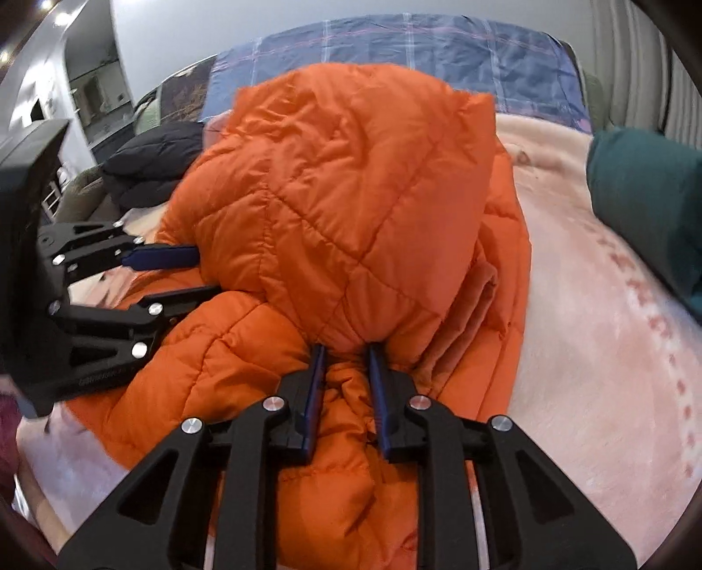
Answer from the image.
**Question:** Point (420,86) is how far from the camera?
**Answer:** The depth is 3.1 inches.

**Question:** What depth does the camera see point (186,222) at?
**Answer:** It's about 6.0 inches away.

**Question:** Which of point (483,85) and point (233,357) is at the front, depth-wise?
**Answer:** Point (233,357) sits closer.

